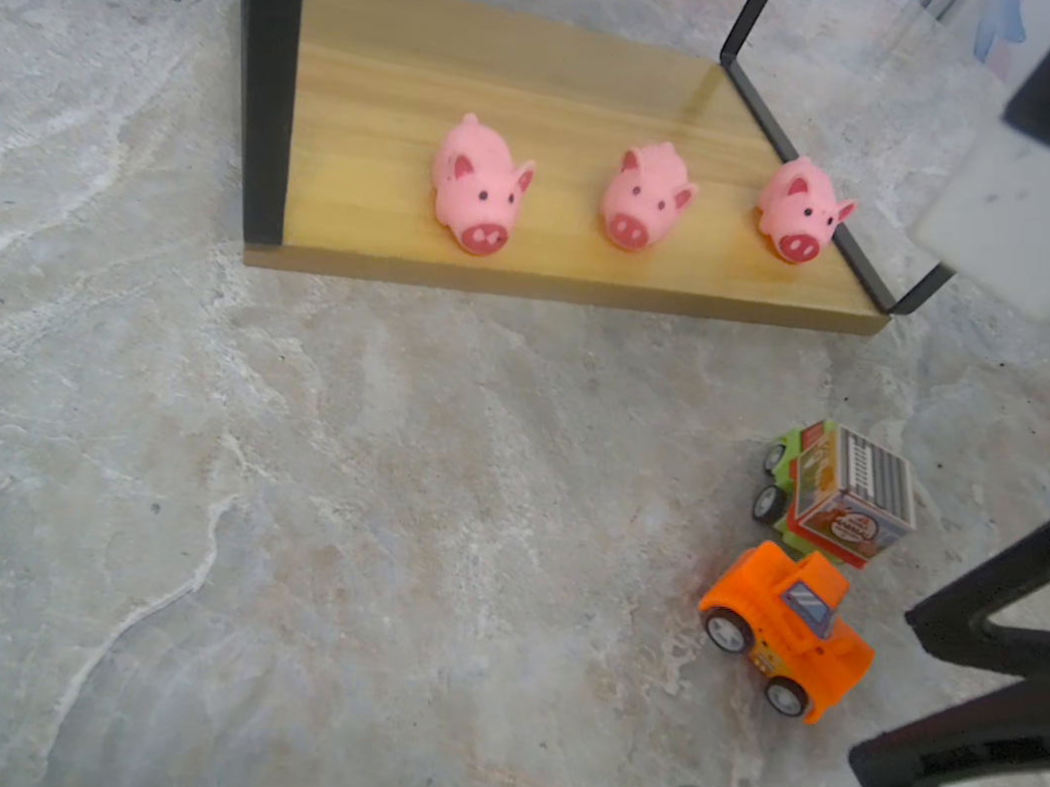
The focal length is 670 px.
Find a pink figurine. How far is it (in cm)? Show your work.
Location: (800, 218)
Edge pixels: (768, 185), (830, 238)
Apparent span = √((830 - 768)² + (238 - 185)²) = 82 px
Actual span ≈ 3.6 cm
Depth = focal length × actual span / apparent span = 670 × 3.6 / 82 = 29.4 cm
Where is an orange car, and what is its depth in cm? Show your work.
Location: (773, 604)
Edge pixels: (754, 662), (845, 579)
Apparent span = √((845 - 754)² + (662 - 579)²) = 123 px
Actual span ≈ 3.3 cm
Depth = focal length × actual span / apparent span = 670 × 3.3 / 123 = 18.0 cm
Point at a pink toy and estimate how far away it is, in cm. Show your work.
Location: (475, 176)
Edge pixels: (437, 154), (515, 220)
Apparent span = √((515 - 437)² + (220 - 154)²) = 102 px
Actual span ≈ 3.7 cm
Depth = focal length × actual span / apparent span = 670 × 3.7 / 102 = 24.3 cm
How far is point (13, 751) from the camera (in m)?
0.142
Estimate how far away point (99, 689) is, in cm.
15.3
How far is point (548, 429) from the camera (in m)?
0.231
